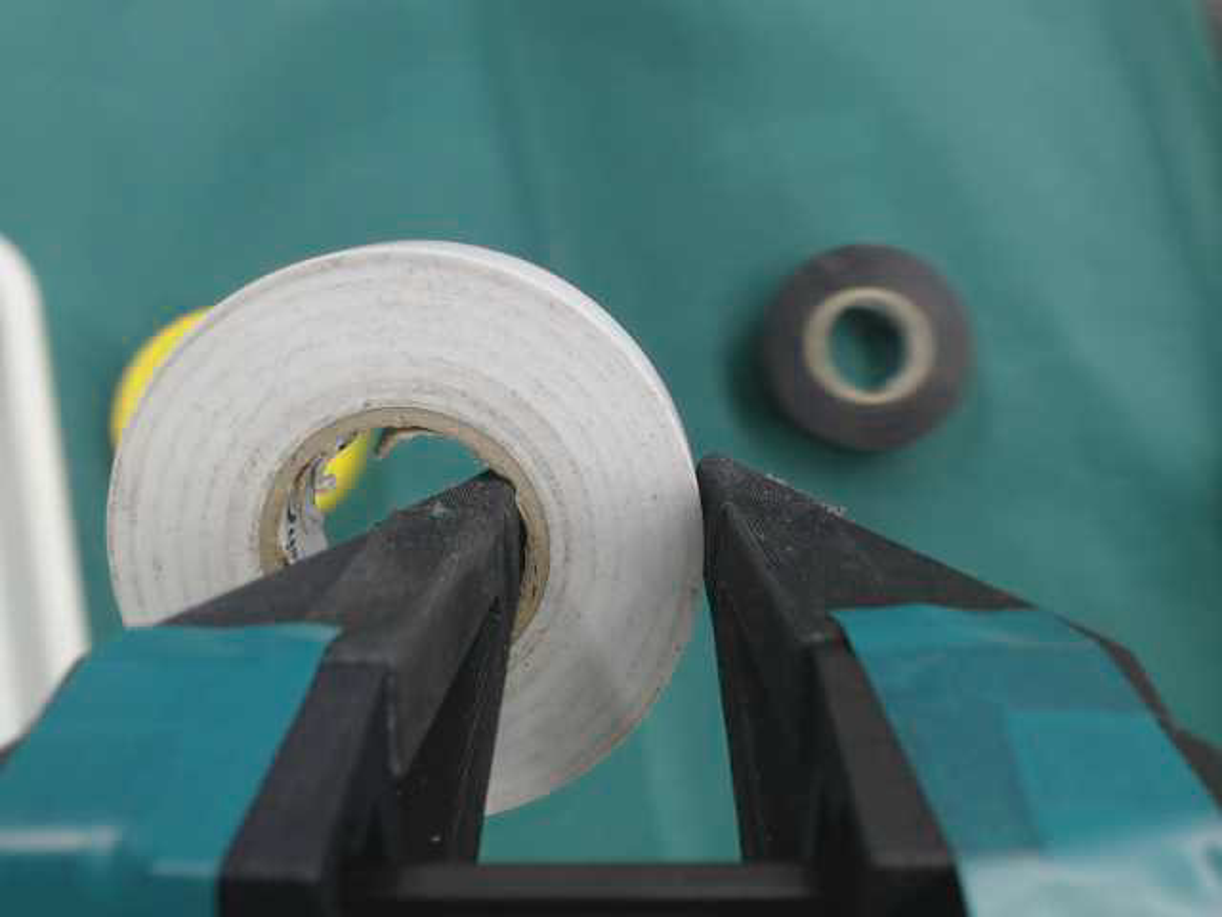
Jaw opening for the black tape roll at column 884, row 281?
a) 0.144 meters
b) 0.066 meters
b) 0.066 meters
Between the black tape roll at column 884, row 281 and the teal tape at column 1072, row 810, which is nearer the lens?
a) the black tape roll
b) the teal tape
b) the teal tape
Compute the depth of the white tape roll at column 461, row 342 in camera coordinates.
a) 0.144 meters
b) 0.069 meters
a) 0.144 meters
